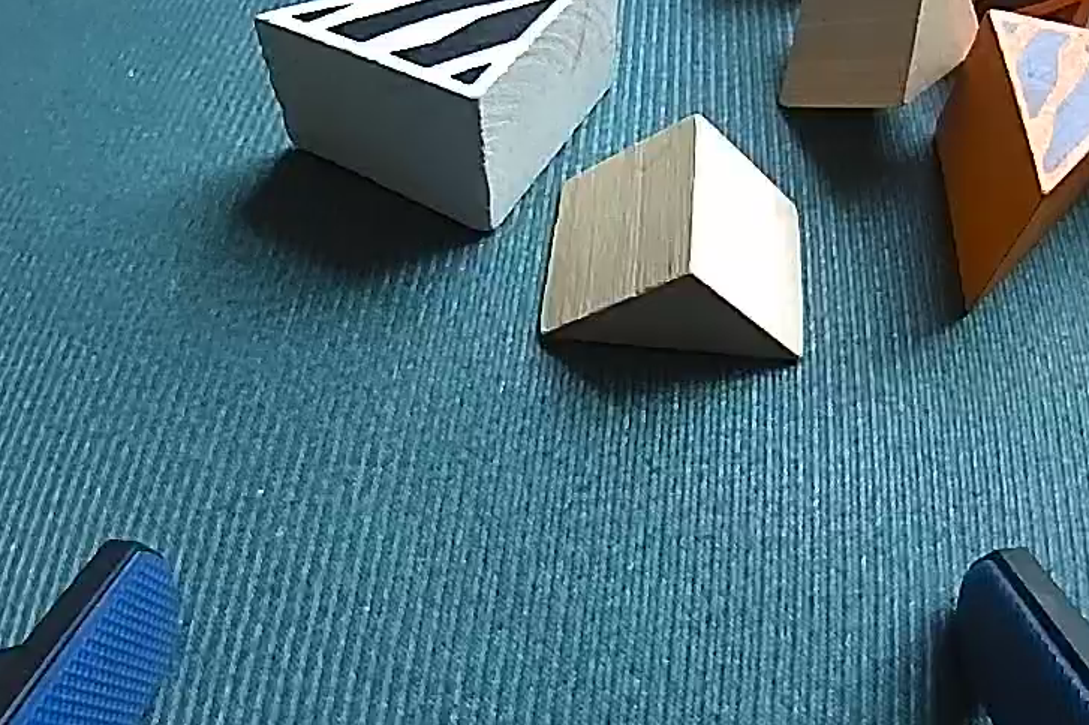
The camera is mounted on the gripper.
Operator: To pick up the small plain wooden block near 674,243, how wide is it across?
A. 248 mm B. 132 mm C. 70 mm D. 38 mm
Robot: D
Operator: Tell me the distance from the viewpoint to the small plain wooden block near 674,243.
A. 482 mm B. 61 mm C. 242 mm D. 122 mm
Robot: D
